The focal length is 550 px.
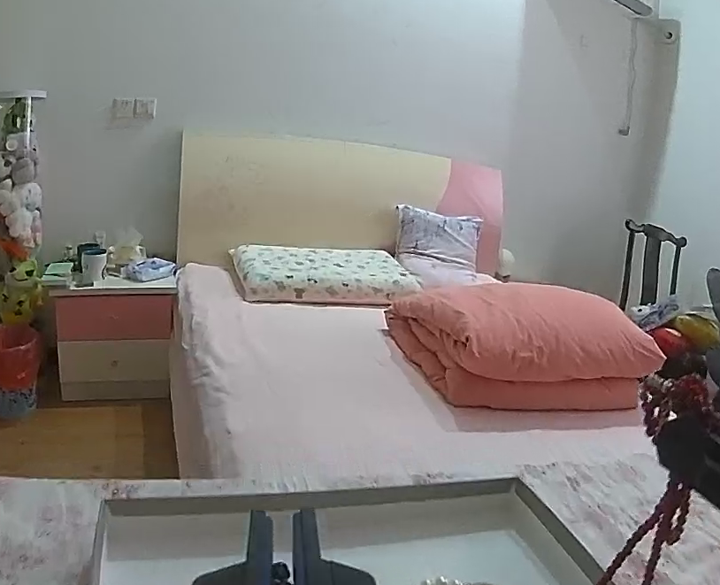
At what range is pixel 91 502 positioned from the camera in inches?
13.46

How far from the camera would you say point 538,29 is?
2.474m

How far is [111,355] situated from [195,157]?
2.725 feet

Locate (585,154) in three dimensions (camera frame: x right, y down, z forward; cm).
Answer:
(124.4, -79.4, 276.1)

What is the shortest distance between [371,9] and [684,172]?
1.921 metres

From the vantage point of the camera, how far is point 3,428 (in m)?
1.554

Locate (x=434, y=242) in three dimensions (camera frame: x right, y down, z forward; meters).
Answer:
(0.322, -0.217, 2.325)

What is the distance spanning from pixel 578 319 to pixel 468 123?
137.2cm

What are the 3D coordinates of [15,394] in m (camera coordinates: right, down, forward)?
(-1.203, 0.319, 1.606)

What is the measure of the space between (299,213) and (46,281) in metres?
1.034

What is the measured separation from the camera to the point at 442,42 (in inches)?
91.40

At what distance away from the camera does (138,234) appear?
2.049 meters

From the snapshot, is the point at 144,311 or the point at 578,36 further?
the point at 578,36

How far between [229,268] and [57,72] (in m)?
1.084

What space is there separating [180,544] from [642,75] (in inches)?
134.81

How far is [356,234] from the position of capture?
2.327 m

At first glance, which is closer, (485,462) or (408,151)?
(485,462)

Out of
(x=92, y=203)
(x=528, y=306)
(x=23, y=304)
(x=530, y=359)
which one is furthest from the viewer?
(x=92, y=203)

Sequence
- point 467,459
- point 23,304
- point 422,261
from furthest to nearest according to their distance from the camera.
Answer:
point 422,261 → point 23,304 → point 467,459

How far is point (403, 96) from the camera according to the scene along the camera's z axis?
232.9 centimetres

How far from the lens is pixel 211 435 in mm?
1057

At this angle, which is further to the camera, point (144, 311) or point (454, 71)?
point (454, 71)

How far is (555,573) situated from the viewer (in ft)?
1.131
